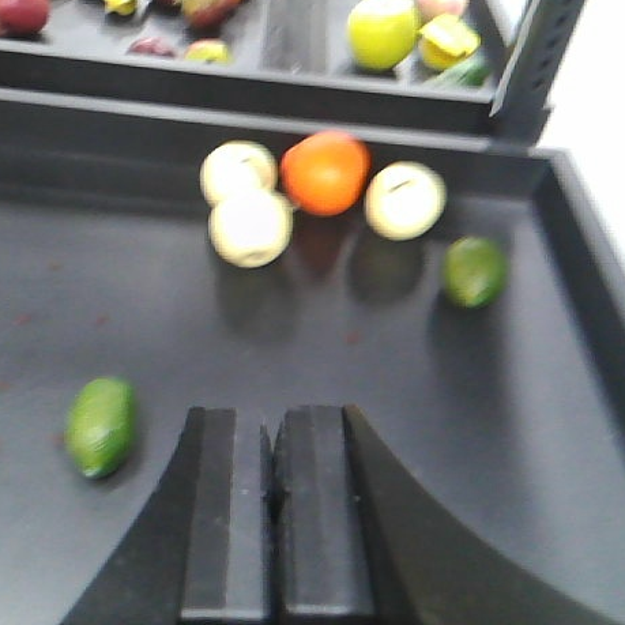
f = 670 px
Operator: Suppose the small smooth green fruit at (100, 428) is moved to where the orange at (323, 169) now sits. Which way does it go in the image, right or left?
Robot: right
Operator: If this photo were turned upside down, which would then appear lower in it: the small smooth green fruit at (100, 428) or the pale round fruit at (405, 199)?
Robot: the pale round fruit
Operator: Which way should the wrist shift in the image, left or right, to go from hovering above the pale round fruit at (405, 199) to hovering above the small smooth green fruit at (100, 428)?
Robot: left
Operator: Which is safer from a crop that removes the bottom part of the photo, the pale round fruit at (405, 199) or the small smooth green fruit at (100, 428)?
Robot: the pale round fruit
